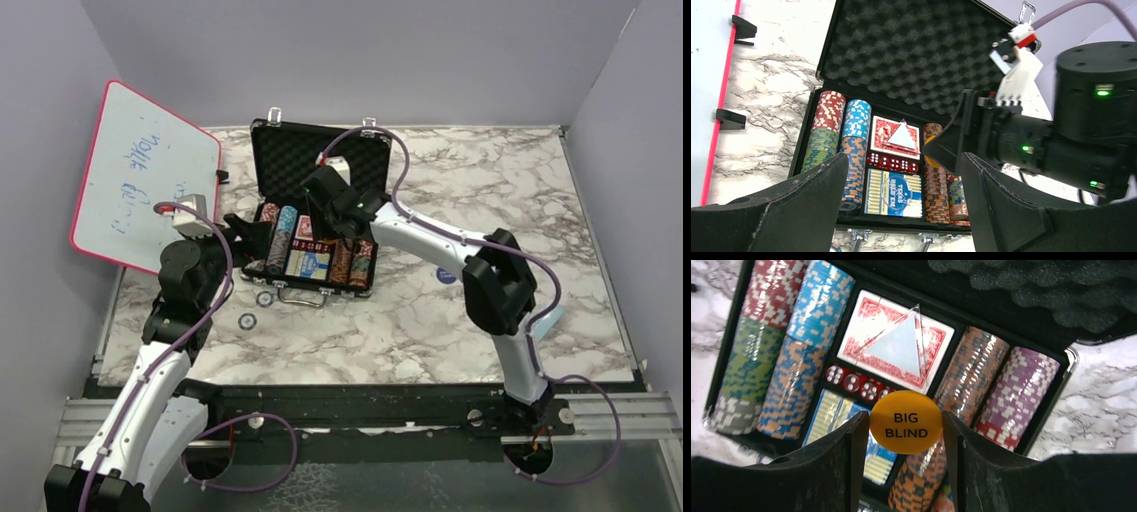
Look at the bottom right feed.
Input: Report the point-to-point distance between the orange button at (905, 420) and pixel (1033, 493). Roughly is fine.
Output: 11 centimetres
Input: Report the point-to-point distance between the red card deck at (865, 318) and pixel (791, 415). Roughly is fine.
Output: 11 centimetres
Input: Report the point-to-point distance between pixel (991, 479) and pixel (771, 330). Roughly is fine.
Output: 22 centimetres
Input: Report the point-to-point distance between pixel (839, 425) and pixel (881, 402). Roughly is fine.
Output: 9 centimetres
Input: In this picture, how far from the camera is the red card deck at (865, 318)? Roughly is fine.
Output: 20 centimetres
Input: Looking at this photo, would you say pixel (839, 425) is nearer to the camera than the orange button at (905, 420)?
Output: no
